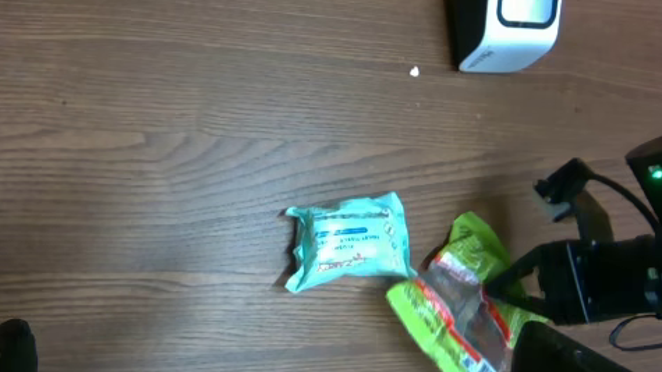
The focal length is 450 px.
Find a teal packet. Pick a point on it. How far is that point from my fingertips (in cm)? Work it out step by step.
Where the fingertips would meet: at (263, 346), depth: about 9.5 cm
Teal packet: at (353, 243), depth: about 39.2 cm
Ahead = object depth - fingertip depth = 39.2 - 9.5 = 29.7 cm
Right of the fingertips: about 7.5 cm
Down from the fingertips: about 1.5 cm
Total distance = sqrt(ahead^2 + right^2 + down^2) = sqrt(29.7^2 + 7.5^2 + 1.5^2) = 30.7 cm
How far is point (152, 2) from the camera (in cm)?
42.8
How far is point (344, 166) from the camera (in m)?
0.449
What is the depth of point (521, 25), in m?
0.444
